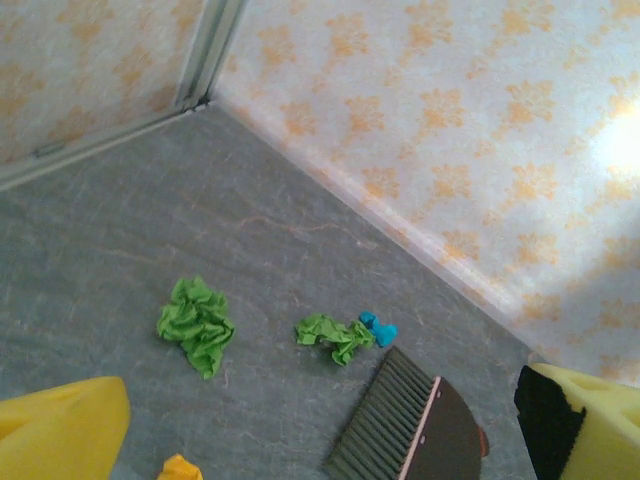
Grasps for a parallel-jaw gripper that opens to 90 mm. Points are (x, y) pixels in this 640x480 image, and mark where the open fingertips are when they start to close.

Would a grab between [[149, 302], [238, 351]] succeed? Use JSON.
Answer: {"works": true}

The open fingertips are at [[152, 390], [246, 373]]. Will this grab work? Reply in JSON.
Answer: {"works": false, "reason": "slips"}

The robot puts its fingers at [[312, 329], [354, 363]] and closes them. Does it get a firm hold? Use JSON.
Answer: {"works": false, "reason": "finger_hits_object"}

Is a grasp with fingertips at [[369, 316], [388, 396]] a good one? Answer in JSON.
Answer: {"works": false, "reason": "misses"}

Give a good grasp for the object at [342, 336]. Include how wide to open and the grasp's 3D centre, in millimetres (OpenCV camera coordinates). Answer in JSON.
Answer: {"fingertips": [[322, 303], [331, 386]], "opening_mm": 83, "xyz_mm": [11, 92, 356]}

